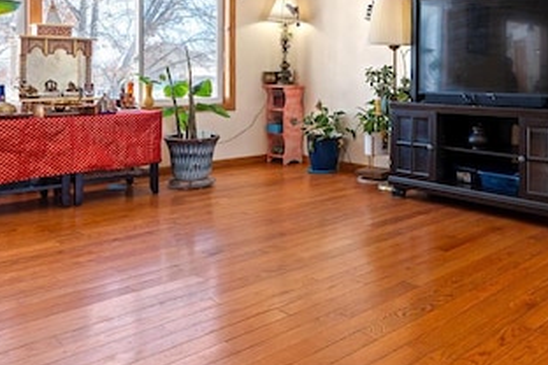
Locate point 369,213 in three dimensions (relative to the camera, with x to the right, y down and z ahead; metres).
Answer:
(0.64, 0.20, 3.63)

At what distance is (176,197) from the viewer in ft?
14.3

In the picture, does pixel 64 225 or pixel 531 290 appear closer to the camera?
pixel 531 290

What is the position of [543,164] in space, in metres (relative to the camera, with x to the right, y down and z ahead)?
(1.60, -0.10, 3.08)

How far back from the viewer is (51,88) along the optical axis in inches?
164

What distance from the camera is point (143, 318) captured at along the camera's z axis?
2181 mm

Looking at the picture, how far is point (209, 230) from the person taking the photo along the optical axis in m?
3.36

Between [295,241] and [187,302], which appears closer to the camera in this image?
[187,302]

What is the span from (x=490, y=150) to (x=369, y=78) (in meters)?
1.53

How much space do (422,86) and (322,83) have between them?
1.69 m

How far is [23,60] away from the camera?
4.07 m

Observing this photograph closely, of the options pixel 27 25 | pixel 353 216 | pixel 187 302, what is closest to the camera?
pixel 187 302

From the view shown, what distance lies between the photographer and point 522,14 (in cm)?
320

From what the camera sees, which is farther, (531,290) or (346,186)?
(346,186)

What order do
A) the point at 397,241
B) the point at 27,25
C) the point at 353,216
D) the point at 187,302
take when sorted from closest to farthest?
the point at 187,302 < the point at 397,241 < the point at 353,216 < the point at 27,25

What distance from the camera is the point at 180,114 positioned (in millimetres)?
4840

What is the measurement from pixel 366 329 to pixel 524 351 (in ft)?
1.74

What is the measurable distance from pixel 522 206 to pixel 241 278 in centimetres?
179

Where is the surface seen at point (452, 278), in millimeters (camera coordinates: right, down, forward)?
(781, 420, 2367)

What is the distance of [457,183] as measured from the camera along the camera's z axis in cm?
372

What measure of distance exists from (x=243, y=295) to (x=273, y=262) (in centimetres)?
42

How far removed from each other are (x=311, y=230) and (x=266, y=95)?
281 centimetres

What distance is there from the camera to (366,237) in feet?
10.1
